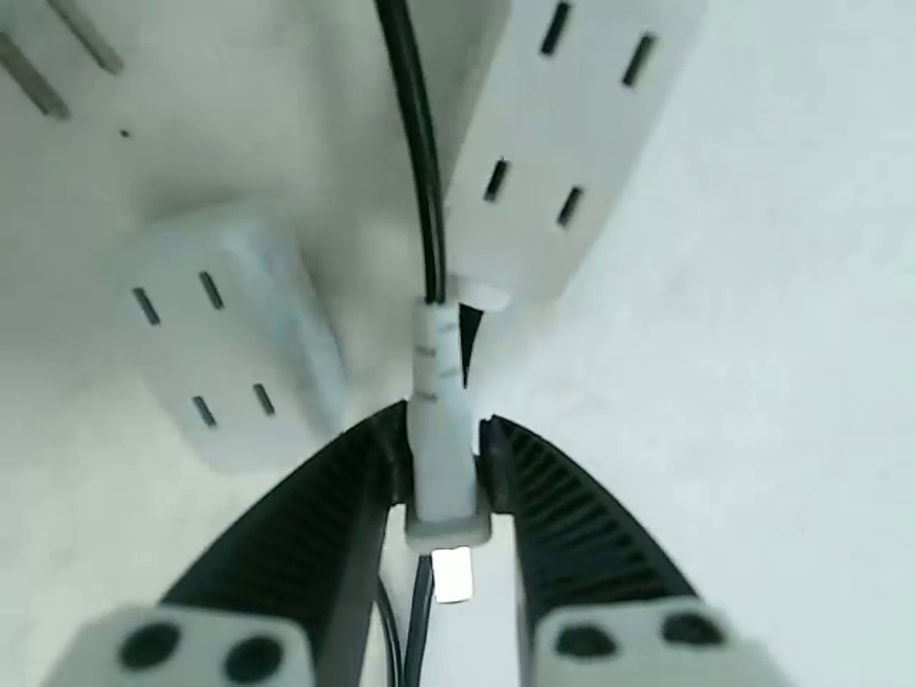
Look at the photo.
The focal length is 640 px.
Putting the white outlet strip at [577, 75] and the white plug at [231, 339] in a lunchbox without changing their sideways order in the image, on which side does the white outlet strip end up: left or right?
right
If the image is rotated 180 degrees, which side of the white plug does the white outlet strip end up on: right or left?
left
